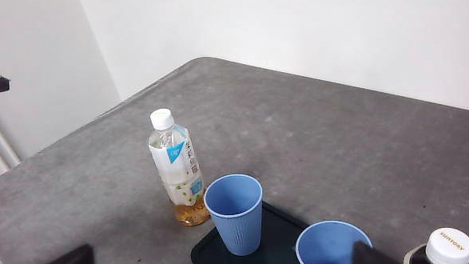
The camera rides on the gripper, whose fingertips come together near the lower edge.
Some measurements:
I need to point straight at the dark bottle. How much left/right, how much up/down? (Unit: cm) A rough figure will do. Right: 17 cm / down: 10 cm.
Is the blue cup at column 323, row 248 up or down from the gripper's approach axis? Down.
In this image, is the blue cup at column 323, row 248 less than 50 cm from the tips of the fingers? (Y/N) Y.
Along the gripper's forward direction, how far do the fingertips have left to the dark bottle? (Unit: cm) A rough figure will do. 13 cm.
